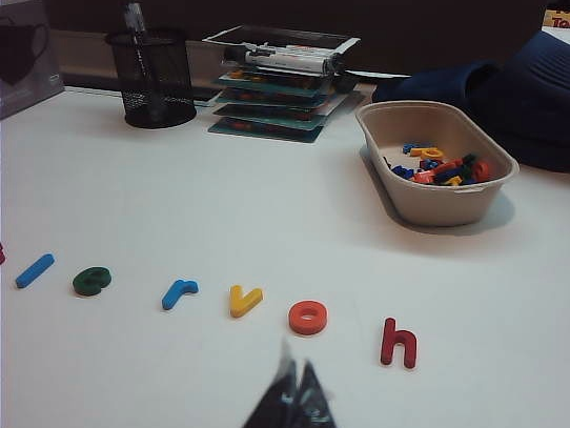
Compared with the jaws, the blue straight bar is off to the left.
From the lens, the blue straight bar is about 34 centimeters away.
